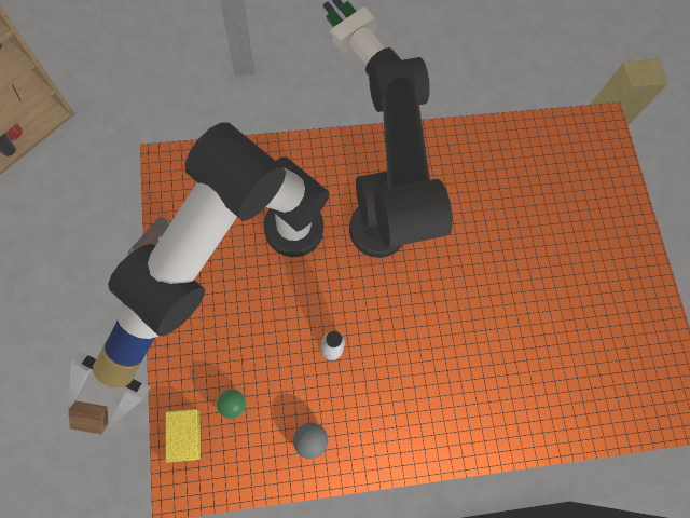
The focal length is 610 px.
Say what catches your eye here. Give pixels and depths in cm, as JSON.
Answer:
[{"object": "bottle", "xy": [332, 345], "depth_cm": 113.3}, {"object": "ball", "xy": [231, 404], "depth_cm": 115.0}, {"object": "block", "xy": [88, 417], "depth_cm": 105.3}]

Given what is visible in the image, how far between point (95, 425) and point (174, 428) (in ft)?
0.476

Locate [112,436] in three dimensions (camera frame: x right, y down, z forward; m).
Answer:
(-0.775, 0.592, 2.028)

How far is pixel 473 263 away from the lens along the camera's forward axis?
1.324m

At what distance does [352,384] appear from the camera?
122.9cm

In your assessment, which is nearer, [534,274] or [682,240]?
[534,274]

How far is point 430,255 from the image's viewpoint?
1325 mm

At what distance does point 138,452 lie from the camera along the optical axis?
6.616ft

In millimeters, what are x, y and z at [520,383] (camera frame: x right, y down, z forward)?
(360, 256, 1249)

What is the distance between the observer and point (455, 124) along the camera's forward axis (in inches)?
56.29

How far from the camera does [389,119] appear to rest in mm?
1147

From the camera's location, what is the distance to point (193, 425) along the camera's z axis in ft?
3.773

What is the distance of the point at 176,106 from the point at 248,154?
1.745 m

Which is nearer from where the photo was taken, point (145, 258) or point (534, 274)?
point (145, 258)

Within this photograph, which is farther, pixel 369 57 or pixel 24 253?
pixel 24 253

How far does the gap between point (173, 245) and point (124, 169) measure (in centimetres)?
160.5

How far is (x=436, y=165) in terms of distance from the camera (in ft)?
4.572

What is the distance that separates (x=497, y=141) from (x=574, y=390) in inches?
22.88
